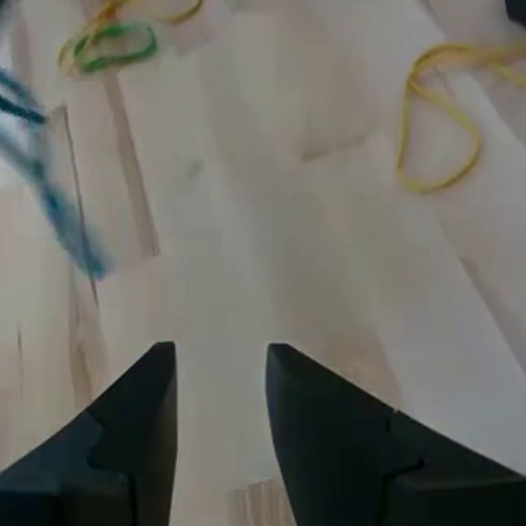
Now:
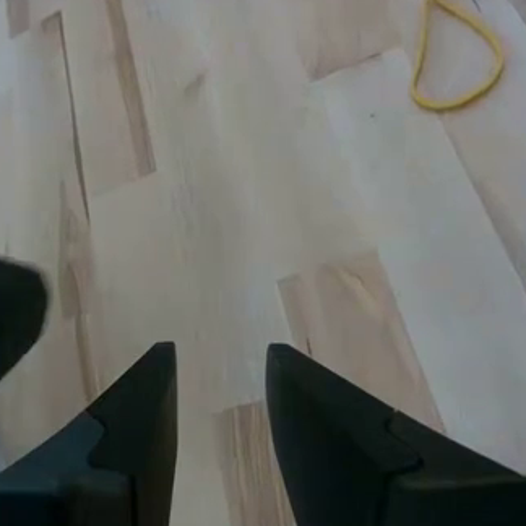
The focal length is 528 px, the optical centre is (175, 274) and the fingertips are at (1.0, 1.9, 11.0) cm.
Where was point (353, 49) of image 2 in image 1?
[338, 135]
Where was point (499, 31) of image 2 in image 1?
[472, 116]
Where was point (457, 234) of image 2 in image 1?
[450, 312]
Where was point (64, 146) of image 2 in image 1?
[71, 233]
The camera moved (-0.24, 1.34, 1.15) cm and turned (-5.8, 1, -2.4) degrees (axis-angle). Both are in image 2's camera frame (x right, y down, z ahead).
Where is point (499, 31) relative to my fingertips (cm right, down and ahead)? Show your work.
Match in image 1: (472, 116)
Lens distortion: small
With the camera's turn undone = (472, 116) rotated by (5.8, -1, 2.4) degrees = (478, 71)
Shift in y = 71 − 31 = 40 px
Pixels from centre = 71 − 274 = -203 px
Depth = (focal length × move down − pixels from centre × move ahead) / shift = (528 × 1.34 − (-203) × 1.15) / 40 = (707.52 − (-233.45)) / 40 = 940.97 / 40 = 23.5 cm
Right of the camera ≈ 14.6 cm
Down from the camera ≈ -11.0 cm
From the fingertips = (right, down, depth) − fingertips = (14.6, -11.0, 23.5) − (1.0, 1.9, 11.0) = (13.6, -12.9, 12.5) cm
Between the fingers? no
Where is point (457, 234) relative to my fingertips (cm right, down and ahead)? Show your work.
Match in image 1: (450, 312)
Lens distortion: small
With the camera's turn undone = (450, 312) rotated by (5.8, -1, 2.4) degrees = (437, 270)
Shift in y = 270 − 234 = 36 px
Pixels from centre = 270 − 274 = -4 px
Depth = (focal length × move down − pixels from centre × move ahead) / shift = (528 × 1.34 − (-4) × 1.15) / 36 = (707.52 − (-4.6)) / 36 = 712.12 / 36 = 19.8 cm
Right of the camera = (x − centre x) × depth / focal length = (457 − 175) × 19.8 / 528 = 10.6 cm
Down from the camera = (y − centre y) × depth / focal length = (234 − 274) × 19.8 / 528 = -1.5 cm
From the fingertips = (right, down, depth) − fingertips = (10.6, -1.5, 19.8) − (1.0, 1.9, 11.0) = (9.6, -3.4, 8.8) cm
Between the fingers? no
